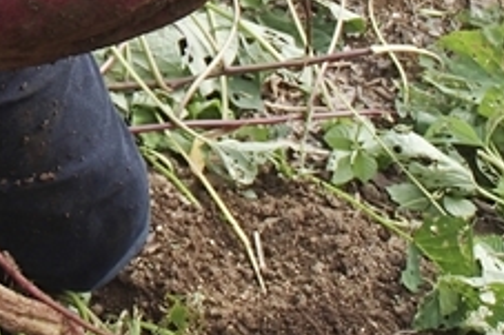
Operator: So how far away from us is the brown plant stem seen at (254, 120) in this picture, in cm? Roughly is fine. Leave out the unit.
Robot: 124
